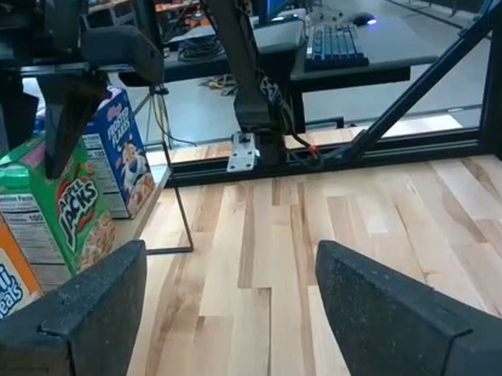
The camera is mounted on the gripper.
fingertips to the blue cereal box near (111, 136) - 29.9 cm
